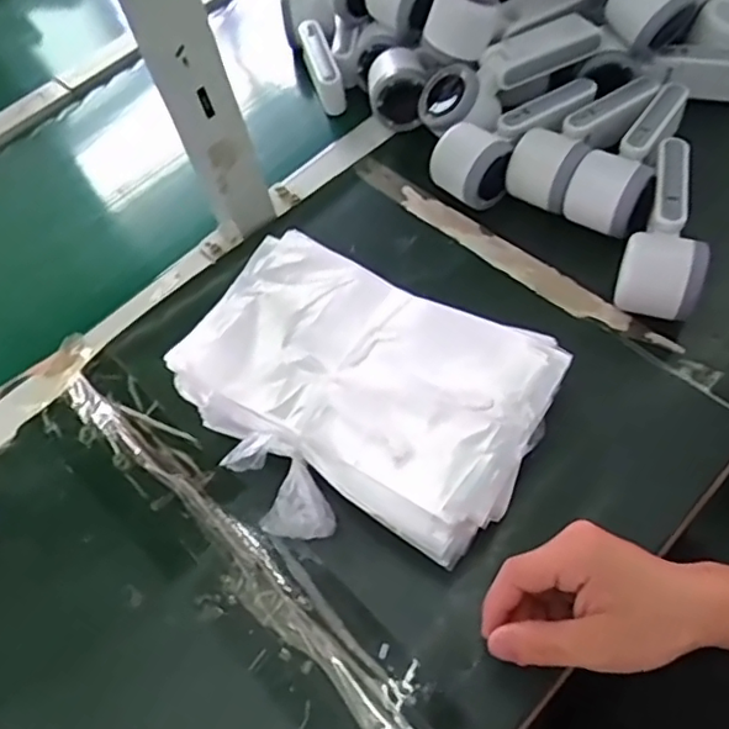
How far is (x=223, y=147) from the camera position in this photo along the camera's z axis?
53.1 cm

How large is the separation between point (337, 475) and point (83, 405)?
22.9 centimetres

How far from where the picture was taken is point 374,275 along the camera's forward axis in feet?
1.652

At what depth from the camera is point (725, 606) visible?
1.177ft

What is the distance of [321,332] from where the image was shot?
48.1 cm

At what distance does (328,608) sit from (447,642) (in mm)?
77

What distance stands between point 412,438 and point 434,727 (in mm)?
167

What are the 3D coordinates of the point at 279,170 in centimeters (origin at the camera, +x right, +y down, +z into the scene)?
(-10.6, -24.1, 86.3)

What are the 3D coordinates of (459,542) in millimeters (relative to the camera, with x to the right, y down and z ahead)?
(58, 108, 414)

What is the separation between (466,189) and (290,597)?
0.359 meters

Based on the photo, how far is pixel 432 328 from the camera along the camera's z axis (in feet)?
1.559

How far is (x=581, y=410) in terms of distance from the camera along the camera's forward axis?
54.6cm

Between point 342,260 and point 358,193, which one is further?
point 358,193

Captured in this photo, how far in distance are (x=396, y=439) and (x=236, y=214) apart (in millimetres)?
270

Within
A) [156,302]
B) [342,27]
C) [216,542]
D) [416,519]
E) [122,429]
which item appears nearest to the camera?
[416,519]

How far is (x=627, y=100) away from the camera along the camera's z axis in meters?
0.607

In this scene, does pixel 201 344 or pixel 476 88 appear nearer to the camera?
pixel 201 344

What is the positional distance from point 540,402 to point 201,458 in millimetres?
242

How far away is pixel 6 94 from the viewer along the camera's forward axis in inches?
53.22

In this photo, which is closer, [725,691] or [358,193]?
[725,691]

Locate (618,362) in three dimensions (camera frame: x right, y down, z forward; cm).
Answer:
(19.1, -0.2, 51.4)

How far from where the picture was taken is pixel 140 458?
20.01 inches

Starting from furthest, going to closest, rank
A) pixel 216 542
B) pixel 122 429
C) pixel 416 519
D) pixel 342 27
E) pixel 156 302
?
pixel 342 27 > pixel 156 302 > pixel 122 429 > pixel 216 542 > pixel 416 519
